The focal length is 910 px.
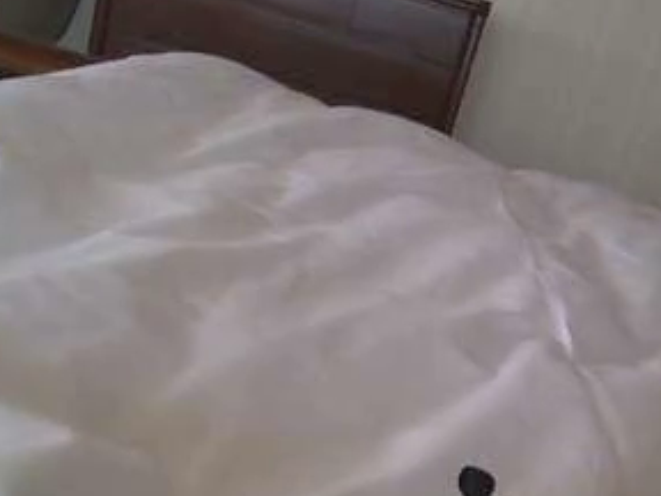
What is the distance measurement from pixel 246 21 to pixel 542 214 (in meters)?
2.039

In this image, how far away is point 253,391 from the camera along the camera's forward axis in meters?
0.392

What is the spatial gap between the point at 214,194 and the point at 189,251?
175 mm

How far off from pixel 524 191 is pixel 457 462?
77.5cm

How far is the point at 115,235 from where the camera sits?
1.753 feet

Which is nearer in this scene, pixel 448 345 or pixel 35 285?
pixel 35 285

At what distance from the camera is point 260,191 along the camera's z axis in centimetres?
74.9

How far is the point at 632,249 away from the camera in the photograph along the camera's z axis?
36.16 inches

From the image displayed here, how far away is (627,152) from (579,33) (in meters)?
0.480

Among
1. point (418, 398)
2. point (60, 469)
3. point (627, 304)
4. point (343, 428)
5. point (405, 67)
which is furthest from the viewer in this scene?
point (405, 67)

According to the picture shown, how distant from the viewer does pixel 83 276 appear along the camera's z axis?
44.0 centimetres

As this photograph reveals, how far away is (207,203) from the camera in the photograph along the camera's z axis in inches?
26.02

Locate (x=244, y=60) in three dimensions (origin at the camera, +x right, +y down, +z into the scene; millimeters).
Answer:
(-258, -573, 2897)

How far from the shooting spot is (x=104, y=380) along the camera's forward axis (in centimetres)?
36.1

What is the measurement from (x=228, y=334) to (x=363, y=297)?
13.2 centimetres

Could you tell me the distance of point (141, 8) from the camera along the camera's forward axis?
9.429 ft

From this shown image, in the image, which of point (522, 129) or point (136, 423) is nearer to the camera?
point (136, 423)

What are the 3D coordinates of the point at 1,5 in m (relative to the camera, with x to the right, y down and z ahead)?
(-0.924, -0.680, 2.734)

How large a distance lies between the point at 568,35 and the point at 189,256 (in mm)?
3014

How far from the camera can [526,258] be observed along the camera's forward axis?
73.7cm

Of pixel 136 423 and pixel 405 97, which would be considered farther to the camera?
pixel 405 97

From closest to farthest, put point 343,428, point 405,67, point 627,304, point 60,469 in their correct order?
1. point 60,469
2. point 343,428
3. point 627,304
4. point 405,67

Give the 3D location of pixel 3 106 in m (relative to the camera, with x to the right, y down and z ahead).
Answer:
(-0.237, -0.101, 0.700)
